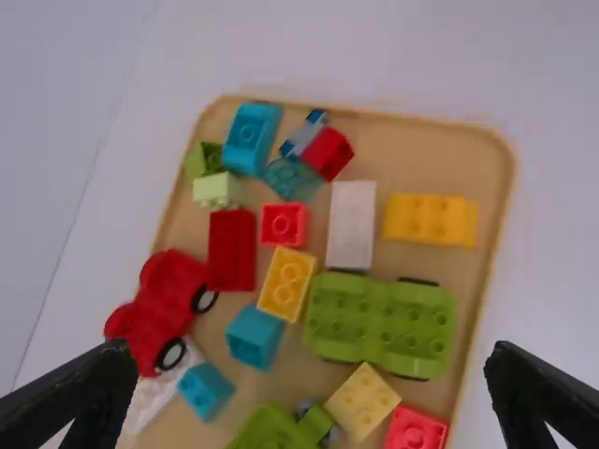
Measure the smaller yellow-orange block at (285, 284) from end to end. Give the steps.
Real size ≈ 4.9 cm
Edge pixels: (276, 316), (296, 250)
Size in pixels = sqrt((296 - 276)^2 + (316 - 250)^2) = 69 px
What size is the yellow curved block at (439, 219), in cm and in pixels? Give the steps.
Real size ≈ 5.9 cm
Edge pixels: (385, 216), (475, 222)
Size in pixels = sqrt((475 - 385)^2 + (222 - 216)^2) = 90 px
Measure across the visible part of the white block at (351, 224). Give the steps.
Real size ≈ 3.3 cm
Edge pixels: (329, 222), (374, 226)
Size in pixels = sqrt((374 - 329)^2 + (226 - 222)^2) = 45 px
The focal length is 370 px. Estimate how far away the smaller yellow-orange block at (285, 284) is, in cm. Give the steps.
Distance from the camera = focal length * real size / size in pixels = 370 * 4.9 / 69 = 26.3 cm
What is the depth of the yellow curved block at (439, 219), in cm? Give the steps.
Distance from the camera = focal length * real size / size in pixels = 370 * 5.9 / 90 = 24.3 cm
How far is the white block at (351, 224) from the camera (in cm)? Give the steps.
Distance from the camera = focal length * real size / size in pixels = 370 * 3.3 / 45 = 27.1 cm
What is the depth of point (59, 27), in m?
0.32
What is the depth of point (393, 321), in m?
0.23
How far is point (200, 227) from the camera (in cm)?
32.1
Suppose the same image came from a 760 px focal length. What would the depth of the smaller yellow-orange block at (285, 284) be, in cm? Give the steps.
Distance from the camera = focal length * real size / size in pixels = 760 * 4.9 / 69 = 54.0 cm
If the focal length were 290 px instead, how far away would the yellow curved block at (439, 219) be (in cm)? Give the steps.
Distance from the camera = focal length * real size / size in pixels = 290 * 5.9 / 90 = 19.0 cm
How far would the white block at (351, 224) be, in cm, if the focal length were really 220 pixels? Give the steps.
Distance from the camera = focal length * real size / size in pixels = 220 * 3.3 / 45 = 16.1 cm
